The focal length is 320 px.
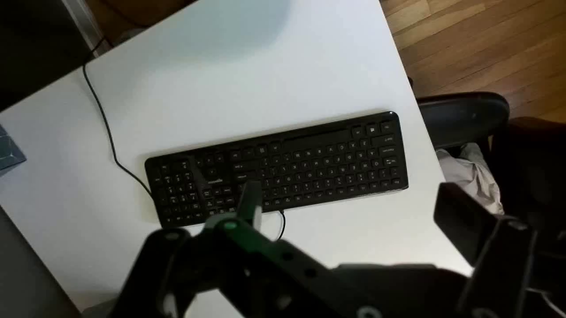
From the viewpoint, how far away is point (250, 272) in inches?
3.79

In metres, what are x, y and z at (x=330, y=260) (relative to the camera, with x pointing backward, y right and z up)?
(-0.631, 0.088, -0.196)

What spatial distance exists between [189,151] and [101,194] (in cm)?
20.9

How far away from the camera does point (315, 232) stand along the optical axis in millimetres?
613

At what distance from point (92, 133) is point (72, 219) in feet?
0.626

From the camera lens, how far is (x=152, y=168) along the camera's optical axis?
0.586 m

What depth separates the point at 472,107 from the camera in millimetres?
585

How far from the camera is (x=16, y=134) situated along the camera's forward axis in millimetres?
601

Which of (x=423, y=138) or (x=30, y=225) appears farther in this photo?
(x=30, y=225)

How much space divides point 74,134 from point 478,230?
66.0 cm

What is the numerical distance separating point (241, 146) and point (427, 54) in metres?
0.916

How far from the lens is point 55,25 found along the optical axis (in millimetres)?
1067

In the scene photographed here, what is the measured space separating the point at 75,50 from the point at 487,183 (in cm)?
128.1

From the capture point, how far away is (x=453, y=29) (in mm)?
1134

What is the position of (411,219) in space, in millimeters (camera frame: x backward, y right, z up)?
(-592, 232, -109)

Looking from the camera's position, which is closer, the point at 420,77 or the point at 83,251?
the point at 83,251

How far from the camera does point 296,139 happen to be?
549 millimetres

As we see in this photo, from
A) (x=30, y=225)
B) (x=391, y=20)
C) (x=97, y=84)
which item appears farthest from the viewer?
(x=391, y=20)

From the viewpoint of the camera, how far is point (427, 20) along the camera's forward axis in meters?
1.132

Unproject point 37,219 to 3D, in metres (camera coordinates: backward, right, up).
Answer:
(-0.652, -0.497, -0.119)

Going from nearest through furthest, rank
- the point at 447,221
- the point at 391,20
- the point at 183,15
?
1. the point at 447,221
2. the point at 183,15
3. the point at 391,20

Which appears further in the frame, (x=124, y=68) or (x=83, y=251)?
(x=83, y=251)

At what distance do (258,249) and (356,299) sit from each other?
0.033 meters
